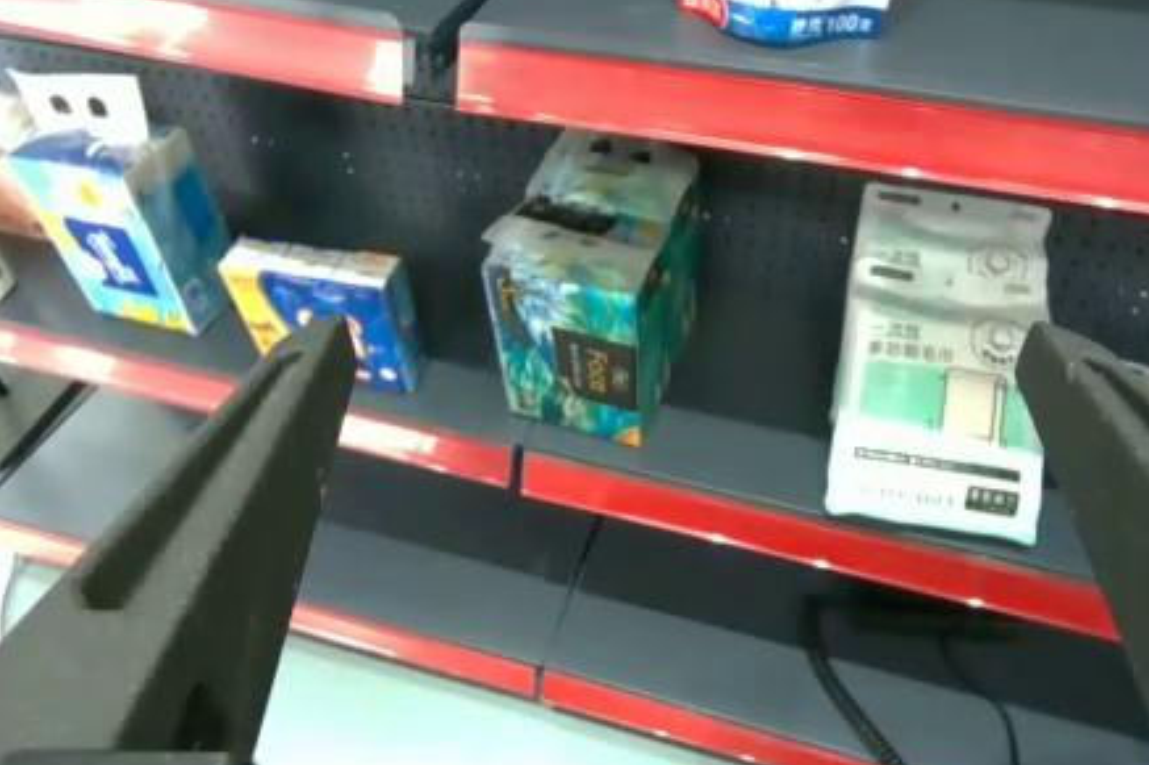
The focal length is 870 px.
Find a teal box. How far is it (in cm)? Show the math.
Pixel: (122, 201)
Endpoints: (91, 135), (189, 332)
Span in the image = sqrt((189 - 91)**2 + (332 - 135)**2) = 220 px
True span ~ 19.6 cm
Distance from the camera = focal length * true span / span in the image = 870 * 19.6 / 220 = 77.5 cm
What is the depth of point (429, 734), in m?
1.07
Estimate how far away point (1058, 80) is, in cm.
46.0
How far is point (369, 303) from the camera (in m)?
0.73
